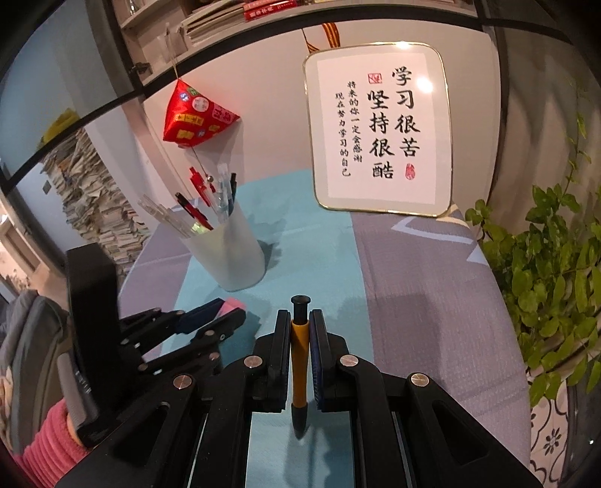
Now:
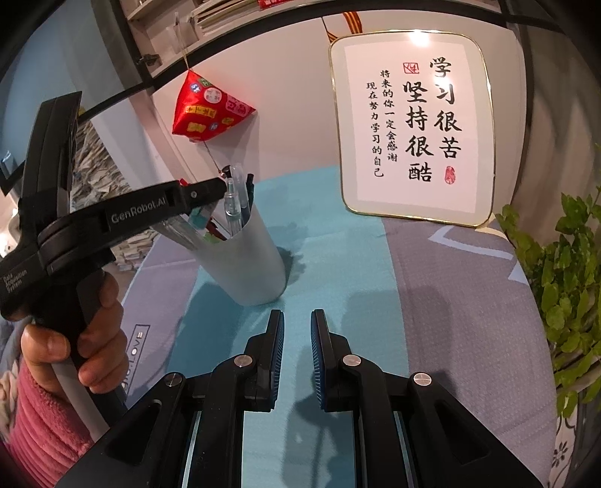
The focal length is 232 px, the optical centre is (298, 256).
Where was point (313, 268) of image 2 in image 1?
[290, 256]
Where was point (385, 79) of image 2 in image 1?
[352, 89]
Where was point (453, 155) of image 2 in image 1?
[412, 153]
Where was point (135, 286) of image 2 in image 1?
[130, 281]
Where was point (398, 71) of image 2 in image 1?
[363, 81]
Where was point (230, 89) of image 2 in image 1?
[216, 98]
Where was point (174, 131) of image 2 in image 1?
[164, 138]
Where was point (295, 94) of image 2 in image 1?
[276, 102]
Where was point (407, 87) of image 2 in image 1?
[371, 96]
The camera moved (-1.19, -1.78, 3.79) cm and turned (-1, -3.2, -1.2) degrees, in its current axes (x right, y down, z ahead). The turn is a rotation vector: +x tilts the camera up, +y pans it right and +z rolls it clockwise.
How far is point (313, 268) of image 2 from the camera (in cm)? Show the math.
In image 1: (290, 256)
Lens distortion: small
Corrected for the turn = (290, 256) rotated by (1, 3.2, 1.2) degrees = (303, 252)
Shift in y = 252 − 268 = -16 px
Pixels from centre = 252 − 256 = -4 px
Depth = (focal length × move down − pixels from centre × move ahead) / shift = (232 × (-1.78) − (-4) × 3.79) / (-16) = (-412.96 − (-15.16)) / (-16) = -397.8 / (-16) = 24.9 cm
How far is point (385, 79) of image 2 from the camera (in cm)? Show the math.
In image 1: (352, 89)
Lens distortion: too large to triangulate
Depth by eye ≈ 19.4 cm
